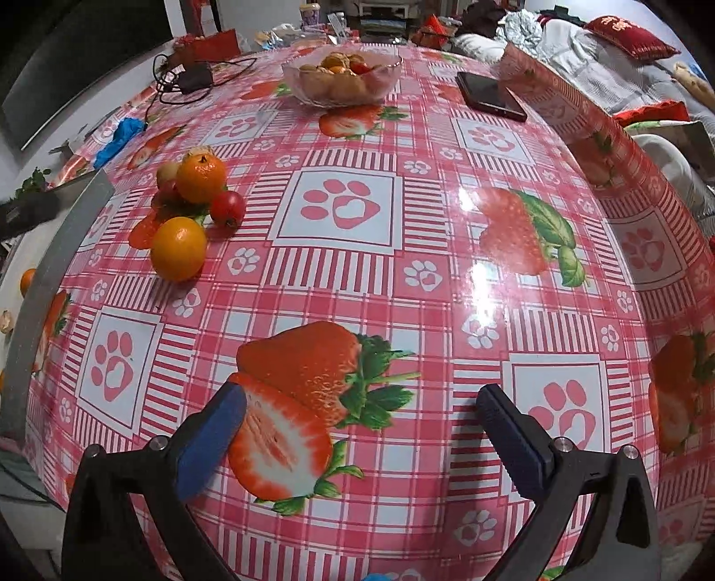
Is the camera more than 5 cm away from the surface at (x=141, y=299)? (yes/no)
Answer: yes
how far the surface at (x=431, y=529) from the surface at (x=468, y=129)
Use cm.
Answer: 30.1 cm
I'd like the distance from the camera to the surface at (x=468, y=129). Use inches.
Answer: 8.7 in
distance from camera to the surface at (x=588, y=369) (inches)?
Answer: 4.3 in
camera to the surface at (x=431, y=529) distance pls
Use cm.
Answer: 7.9 cm
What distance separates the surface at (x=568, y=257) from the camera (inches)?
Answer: 5.7 in
